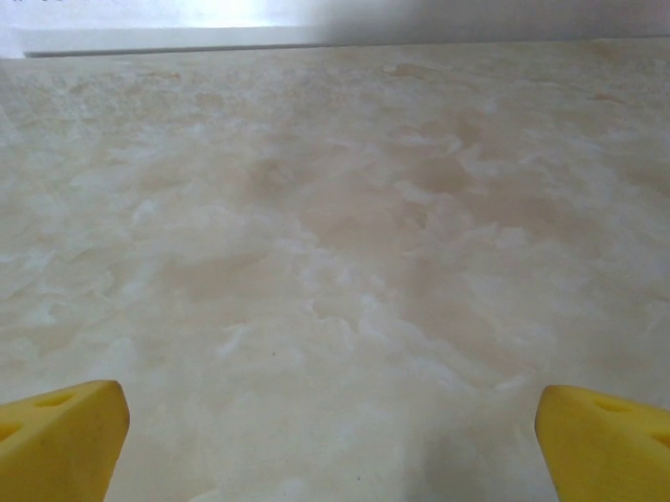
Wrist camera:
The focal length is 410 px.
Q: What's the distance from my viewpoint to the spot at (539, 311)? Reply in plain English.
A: The spot at (539, 311) has a depth from the camera of 18.9 centimetres.
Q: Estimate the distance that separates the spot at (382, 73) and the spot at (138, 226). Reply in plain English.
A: Measured point to point, the spot at (382, 73) and the spot at (138, 226) are 23.9 centimetres apart.
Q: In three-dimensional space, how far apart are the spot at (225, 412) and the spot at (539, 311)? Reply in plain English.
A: From the spot at (225, 412) to the spot at (539, 311) it is 14.5 centimetres.
